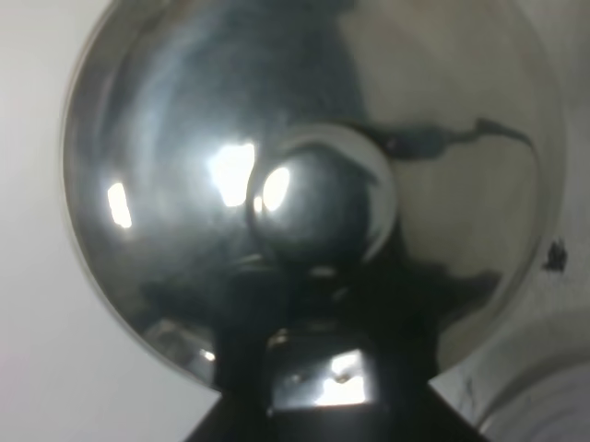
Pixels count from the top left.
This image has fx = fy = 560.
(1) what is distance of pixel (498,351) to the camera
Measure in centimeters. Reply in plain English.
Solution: Pixel (498,351) appears at a camera distance of 19.3 cm.
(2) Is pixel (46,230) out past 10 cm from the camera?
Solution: yes
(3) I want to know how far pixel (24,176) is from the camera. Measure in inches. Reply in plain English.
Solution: Pixel (24,176) is at a depth of 6.8 in.
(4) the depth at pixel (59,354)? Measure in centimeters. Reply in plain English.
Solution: Measured from the camera, pixel (59,354) is 18.7 cm away.
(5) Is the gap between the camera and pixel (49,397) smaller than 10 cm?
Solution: no
